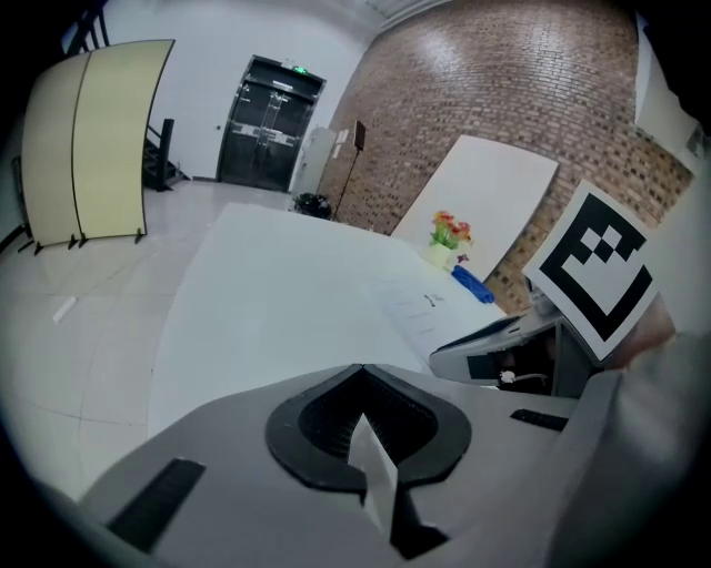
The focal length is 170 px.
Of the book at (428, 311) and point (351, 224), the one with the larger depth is point (351, 224).
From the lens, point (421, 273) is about 433 millimetres away.
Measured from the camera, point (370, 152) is 2207 millimetres away.
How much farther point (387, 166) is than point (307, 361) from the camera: 1818 millimetres.
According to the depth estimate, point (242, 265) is 192 millimetres from the camera.
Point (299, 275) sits 223 millimetres from the camera.
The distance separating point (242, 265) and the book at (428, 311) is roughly 292 millimetres.
